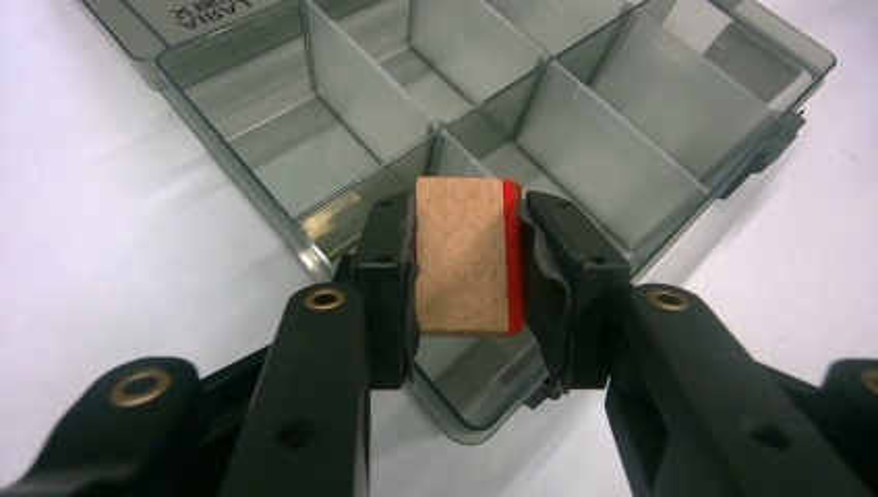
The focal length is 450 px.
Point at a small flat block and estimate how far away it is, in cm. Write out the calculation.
Position in the image: (462, 257)
Endpoints: (468, 178), (471, 333)
Span in pixels = sqrt((471 - 468)^2 + (333 - 178)^2) = 155 px
True span ≈ 3.3 cm
Distance from the camera = focal length * true span / span in pixels = 450 * 3.3 / 155 = 9.6 cm
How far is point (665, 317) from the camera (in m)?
0.07
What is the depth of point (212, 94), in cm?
15.4
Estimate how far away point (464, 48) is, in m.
0.17
